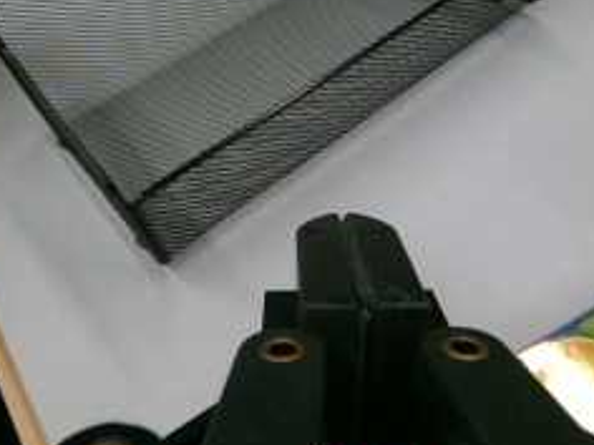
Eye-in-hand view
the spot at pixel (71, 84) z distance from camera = 40.2 centimeters
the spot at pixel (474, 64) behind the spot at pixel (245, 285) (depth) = 7.1 centimeters
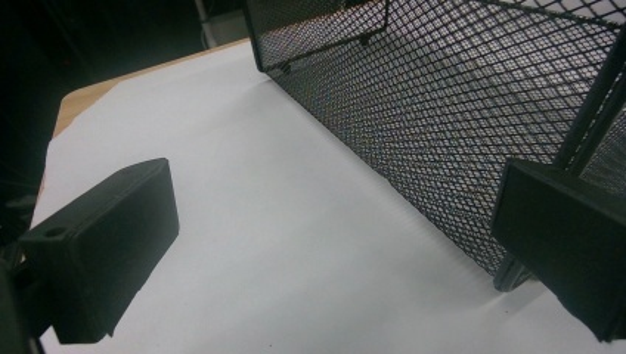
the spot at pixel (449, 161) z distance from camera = 22.2 centimeters
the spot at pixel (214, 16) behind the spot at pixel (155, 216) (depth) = 146.8 centimeters
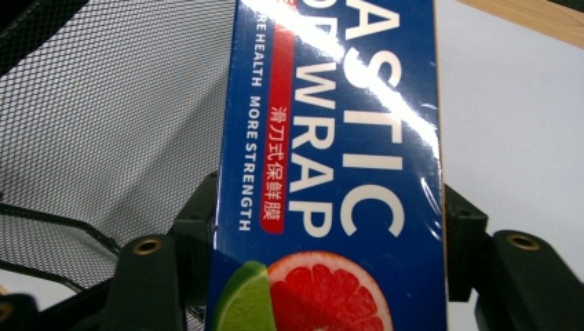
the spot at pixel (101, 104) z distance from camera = 33.1 centimeters
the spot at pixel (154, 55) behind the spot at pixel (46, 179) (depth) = 4.7 centimeters
